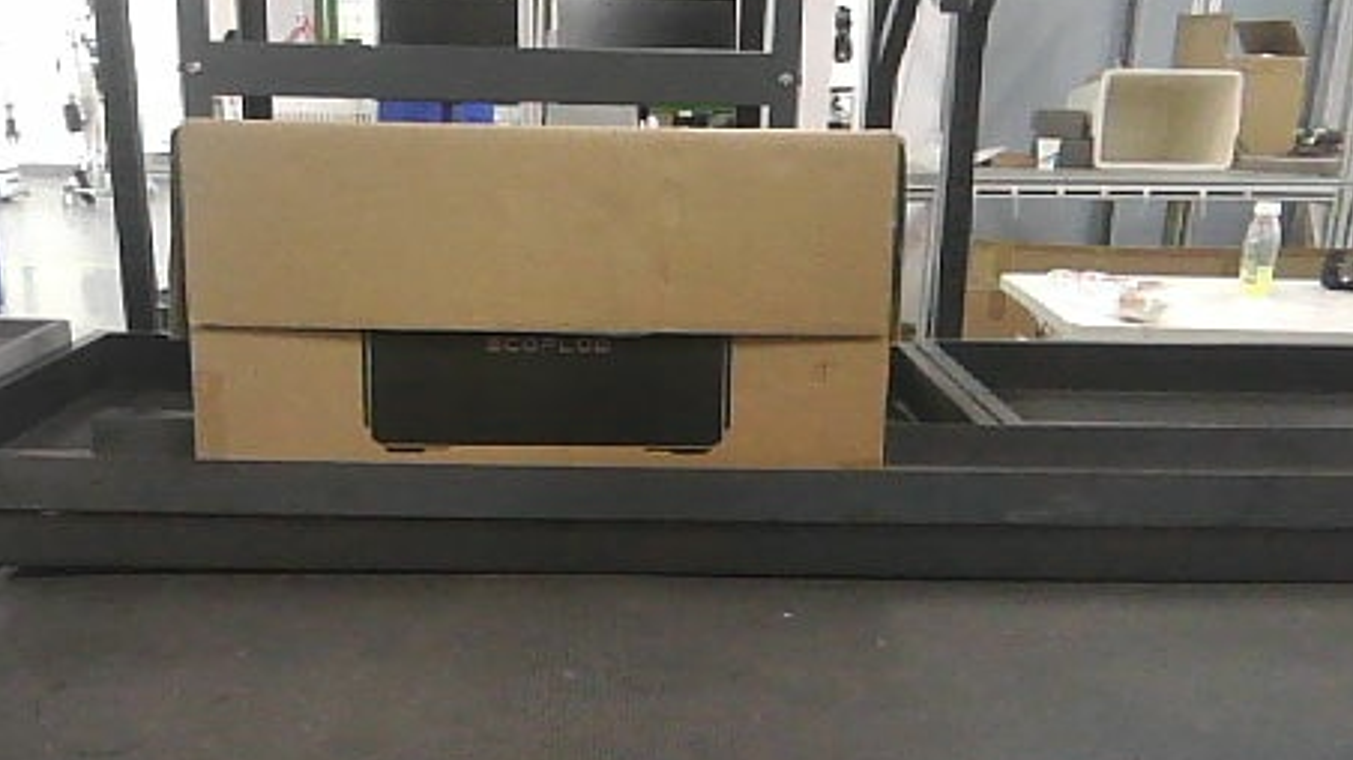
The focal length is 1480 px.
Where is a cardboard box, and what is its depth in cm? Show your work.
Pixel: (408, 291)
Opposite edges: (187, 290), (894, 300)
Apparent span = sqrt((894 - 187)^2 + (300 - 290)^2) = 707 px
Actual span ≈ 46.5 cm
Distance from the camera = focal length * actual span / apparent span = 1480 * 46.5 / 707 = 97.3 cm
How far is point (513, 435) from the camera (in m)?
1.02
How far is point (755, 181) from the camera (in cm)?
96.2
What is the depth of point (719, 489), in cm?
100.2
